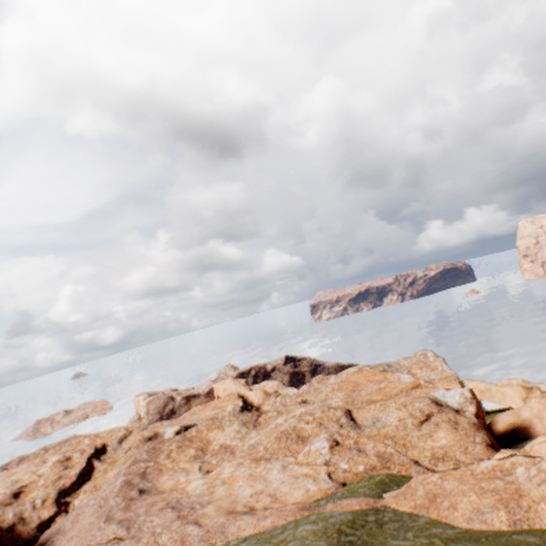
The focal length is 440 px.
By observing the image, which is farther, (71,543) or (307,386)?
(307,386)

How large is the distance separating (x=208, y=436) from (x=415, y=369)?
125 ft

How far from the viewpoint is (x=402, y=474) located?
116 ft

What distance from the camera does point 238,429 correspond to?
5891 centimetres

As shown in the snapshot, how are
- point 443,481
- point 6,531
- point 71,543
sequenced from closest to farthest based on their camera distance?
point 443,481, point 71,543, point 6,531

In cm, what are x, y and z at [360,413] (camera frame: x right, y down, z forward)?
(948, 1473, 4772)

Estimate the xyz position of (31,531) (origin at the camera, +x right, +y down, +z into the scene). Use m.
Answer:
(-24.10, 26.00, 50.42)

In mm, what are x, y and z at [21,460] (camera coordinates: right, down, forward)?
(-43540, 32702, 86165)

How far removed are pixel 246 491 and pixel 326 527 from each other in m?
13.3

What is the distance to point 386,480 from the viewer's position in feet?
111

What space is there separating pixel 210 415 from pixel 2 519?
95.0ft

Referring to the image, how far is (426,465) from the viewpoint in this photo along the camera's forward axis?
37.7m

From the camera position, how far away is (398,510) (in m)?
26.6

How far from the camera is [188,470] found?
162ft

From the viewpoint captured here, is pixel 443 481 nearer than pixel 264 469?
Yes

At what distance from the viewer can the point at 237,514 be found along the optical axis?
33827 mm

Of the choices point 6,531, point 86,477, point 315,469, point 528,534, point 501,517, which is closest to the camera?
point 528,534

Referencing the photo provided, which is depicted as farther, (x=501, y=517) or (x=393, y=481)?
(x=393, y=481)

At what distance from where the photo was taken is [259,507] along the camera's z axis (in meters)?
35.1

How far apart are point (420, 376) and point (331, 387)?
23.0 m

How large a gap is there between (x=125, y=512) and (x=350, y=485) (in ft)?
64.4

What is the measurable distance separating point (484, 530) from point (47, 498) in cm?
5174

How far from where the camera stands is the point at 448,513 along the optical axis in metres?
23.9
